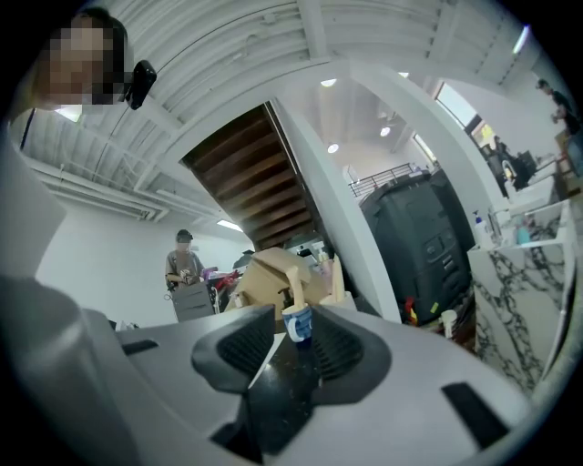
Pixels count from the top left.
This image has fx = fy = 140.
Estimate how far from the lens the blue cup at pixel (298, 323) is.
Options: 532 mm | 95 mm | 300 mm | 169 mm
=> 300 mm
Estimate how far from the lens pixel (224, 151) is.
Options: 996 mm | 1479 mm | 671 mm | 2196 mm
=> 1479 mm
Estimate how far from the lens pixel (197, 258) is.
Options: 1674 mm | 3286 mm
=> 1674 mm
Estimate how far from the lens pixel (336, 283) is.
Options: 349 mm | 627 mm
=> 349 mm
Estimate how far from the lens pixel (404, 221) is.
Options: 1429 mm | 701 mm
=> 701 mm
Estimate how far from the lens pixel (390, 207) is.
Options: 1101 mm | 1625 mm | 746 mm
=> 746 mm
